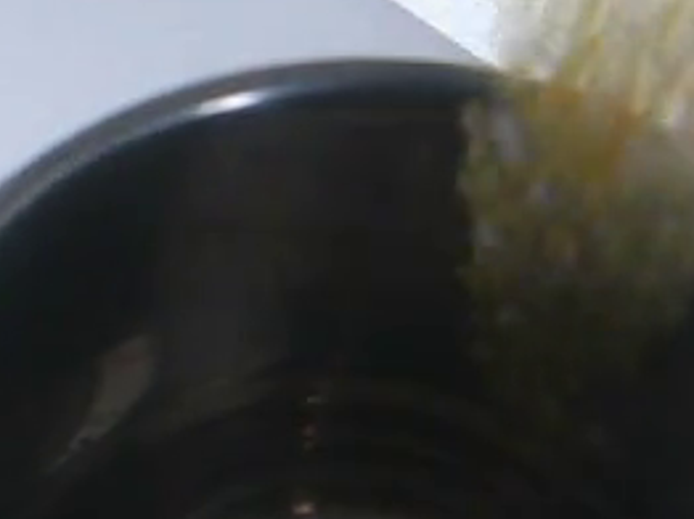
The surface at (x=496, y=33) appears at a camera distance of 19.6 inches.
Seen from the camera, the surface at (x=33, y=19) lies further off than the surface at (x=380, y=361) by about 30.9 inches.
Relative to the camera, the surface at (x=62, y=94) sits at a depth of 35.9 inches.
The distance of the surface at (x=361, y=107) from the surface at (x=234, y=1) is about 34.7 inches.
The Euclidean distance from the surface at (x=33, y=19) to the surface at (x=62, y=94) measures 2.2 inches.
The range from the camera to the surface at (x=361, y=107) is 3.5 inches.
The depth at the surface at (x=234, y=1) is 37.4 inches.
The camera is separated from the surface at (x=425, y=104) by 3.5 inches.
